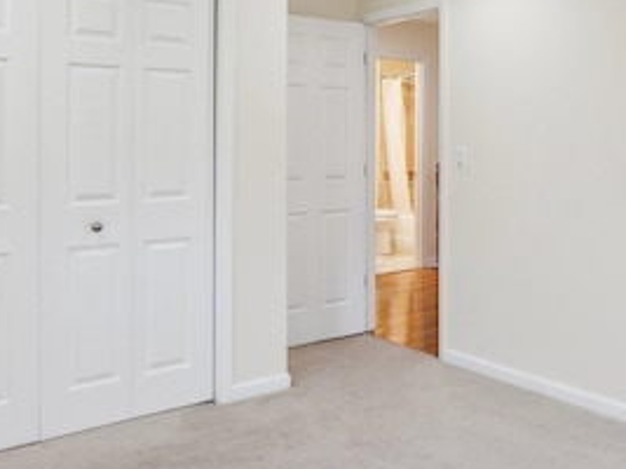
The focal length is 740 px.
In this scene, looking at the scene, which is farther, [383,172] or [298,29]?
[383,172]

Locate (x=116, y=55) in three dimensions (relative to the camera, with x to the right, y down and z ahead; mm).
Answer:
(-867, -819, 3448)

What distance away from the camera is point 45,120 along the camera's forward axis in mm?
3322

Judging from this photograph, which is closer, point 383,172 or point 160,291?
point 160,291

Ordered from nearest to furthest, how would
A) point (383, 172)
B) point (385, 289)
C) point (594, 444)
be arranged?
point (594, 444) → point (385, 289) → point (383, 172)

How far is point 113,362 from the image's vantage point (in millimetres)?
3619

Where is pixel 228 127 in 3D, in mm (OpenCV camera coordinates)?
(-395, -529, 3679)

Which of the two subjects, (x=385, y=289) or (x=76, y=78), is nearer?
(x=76, y=78)

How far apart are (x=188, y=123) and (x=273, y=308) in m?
1.04

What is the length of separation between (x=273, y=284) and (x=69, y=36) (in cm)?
152

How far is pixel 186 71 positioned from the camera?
362 cm

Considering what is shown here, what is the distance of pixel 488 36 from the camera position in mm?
3909

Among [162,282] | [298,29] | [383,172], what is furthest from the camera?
[383,172]

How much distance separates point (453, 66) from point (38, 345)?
2514mm

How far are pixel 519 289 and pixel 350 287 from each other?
143 centimetres

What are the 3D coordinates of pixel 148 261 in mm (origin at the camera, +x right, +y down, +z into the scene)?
(-738, 110, 3645)

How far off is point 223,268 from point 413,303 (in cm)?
254

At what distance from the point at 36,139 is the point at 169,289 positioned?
35.9 inches

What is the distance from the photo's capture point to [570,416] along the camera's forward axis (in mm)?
3421

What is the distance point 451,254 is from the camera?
4.28 meters

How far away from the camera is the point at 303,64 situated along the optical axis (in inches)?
183

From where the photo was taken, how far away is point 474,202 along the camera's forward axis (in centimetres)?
411

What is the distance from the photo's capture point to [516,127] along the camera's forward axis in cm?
379
